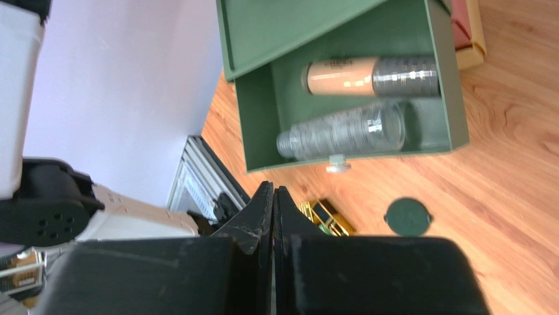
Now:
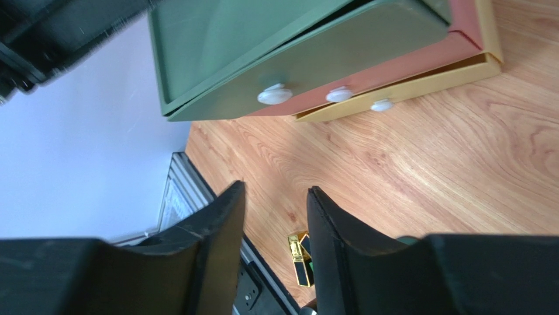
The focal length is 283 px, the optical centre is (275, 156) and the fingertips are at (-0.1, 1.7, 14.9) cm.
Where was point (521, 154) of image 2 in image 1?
[497, 126]
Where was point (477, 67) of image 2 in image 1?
[465, 53]
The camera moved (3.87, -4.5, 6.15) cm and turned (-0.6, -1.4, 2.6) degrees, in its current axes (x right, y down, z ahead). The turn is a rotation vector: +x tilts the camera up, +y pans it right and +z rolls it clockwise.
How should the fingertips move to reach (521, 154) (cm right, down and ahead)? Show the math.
In image 1: (497, 126)
Lens distortion: small
Corrected for the turn = (497, 126) rotated by (0.6, 1.4, -2.6) degrees = (507, 112)
Shift in y = 112 − 154 = -42 px
Pixels from centre = 112 − 156 = -44 px
Depth = (focal length × move down − pixels from centre × move ahead) / shift = (283 × (-4.5) − (-44) × 6.15) / (-42) = (-1273.5 − (-270.6)) / (-42) = -1002.9 / (-42) = 23.9 cm
Right of the camera ≈ 21.1 cm
Down from the camera ≈ -0.2 cm
From the fingertips = (right, down, depth) − fingertips = (21.1, -0.2, 23.9) − (-0.1, 1.7, 14.9) = (21.2, -1.9, 9.0) cm
Between the fingers? no
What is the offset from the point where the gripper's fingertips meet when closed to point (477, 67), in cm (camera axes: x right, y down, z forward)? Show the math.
In image 1: (465, 53)
Lens distortion: small
Corrected for the turn = (465, 53) rotated by (0.6, 1.4, -2.6) degrees = (471, 39)
Shift in y = 39 − 67 = -28 px
Pixels from centre = 39 − 156 = -117 px
Depth = (focal length × move down − pixels from centre × move ahead) / shift = (283 × (-4.5) − (-117) × 6.15) / (-28) = (-1273.5 − (-719.55)) / (-28) = -553.95 / (-28) = 19.8 cm
Right of the camera ≈ 14.3 cm
Down from the camera ≈ -6.4 cm
From the fingertips = (right, down, depth) − fingertips = (14.3, -6.4, 19.8) − (-0.1, 1.7, 14.9) = (14.4, -8.1, 4.9) cm
Between the fingers? no
